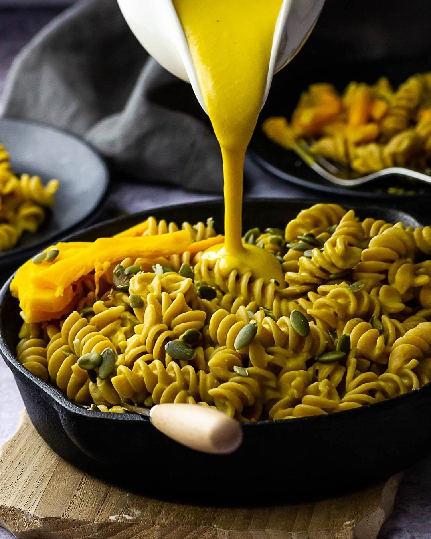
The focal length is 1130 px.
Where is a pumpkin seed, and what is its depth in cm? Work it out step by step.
Pixel: (106, 363)
Edges: (102, 379), (111, 348)
Apparent size = sqrt((111 - 102)**2 + (379 - 348)**2) = 32 px
Actual size ~ 1.2 cm
Distance = focal length * actual size / apparent size = 1130 * 1.2 / 32 = 42.4 cm
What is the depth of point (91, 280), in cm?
46.7
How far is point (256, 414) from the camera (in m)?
0.408
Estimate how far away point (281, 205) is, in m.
0.535
